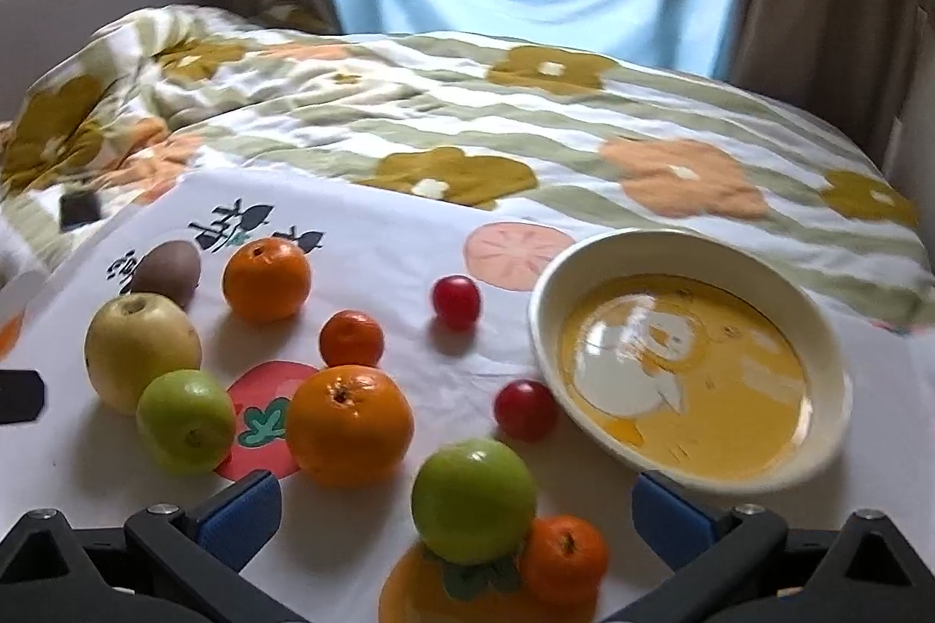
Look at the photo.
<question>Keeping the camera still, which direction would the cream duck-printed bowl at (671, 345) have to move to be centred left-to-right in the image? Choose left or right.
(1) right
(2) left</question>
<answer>(2) left</answer>
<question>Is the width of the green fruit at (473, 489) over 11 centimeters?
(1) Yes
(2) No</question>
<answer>(2) No</answer>
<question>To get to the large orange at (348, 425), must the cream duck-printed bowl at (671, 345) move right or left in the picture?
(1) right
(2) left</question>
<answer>(2) left</answer>
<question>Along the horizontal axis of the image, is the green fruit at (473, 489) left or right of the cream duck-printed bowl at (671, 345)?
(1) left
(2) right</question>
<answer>(1) left</answer>
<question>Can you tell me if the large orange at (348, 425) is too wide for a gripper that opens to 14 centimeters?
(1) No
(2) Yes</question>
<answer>(1) No</answer>
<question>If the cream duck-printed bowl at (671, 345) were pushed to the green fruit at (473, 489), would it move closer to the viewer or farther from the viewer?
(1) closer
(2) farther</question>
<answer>(1) closer</answer>
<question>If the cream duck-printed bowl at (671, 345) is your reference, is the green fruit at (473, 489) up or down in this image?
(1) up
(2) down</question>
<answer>(2) down</answer>
